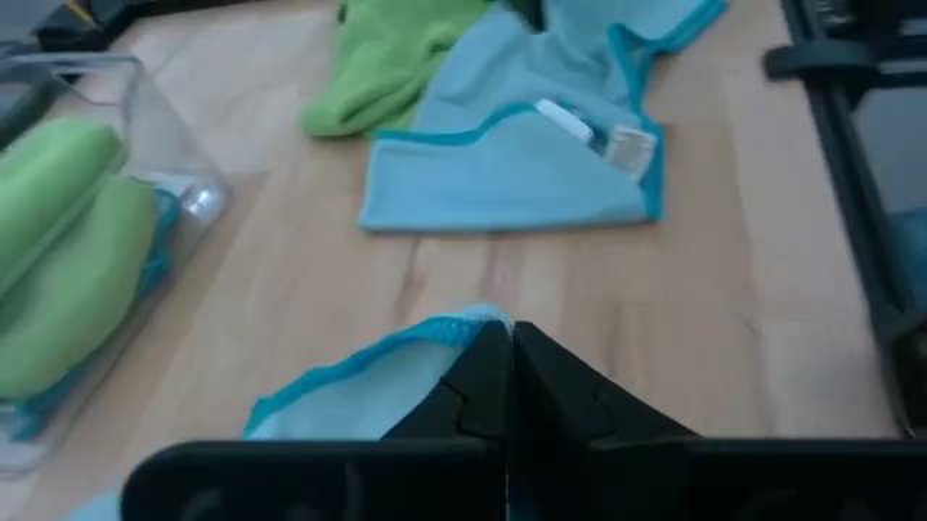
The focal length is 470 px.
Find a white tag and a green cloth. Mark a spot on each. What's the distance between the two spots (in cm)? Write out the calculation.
White tag: at (632, 143), depth ≈ 27.3 cm
Green cloth: at (65, 304), depth ≈ 27.7 cm
Gap in the image plane ≈ 34.9 cm
Depth gap = 27.7 − 27.3 = 0.4 cm
Total distance = √(gap in the image plane² + depth gap²) = √(34.9² + 0.4²) = 34.9 cm
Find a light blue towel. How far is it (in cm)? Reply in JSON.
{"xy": [487, 171], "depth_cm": 30.7}
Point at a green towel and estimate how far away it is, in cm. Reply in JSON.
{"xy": [55, 164], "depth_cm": 30.5}
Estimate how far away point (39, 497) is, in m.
0.258
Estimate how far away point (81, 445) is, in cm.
27.0
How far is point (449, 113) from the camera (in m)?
0.345
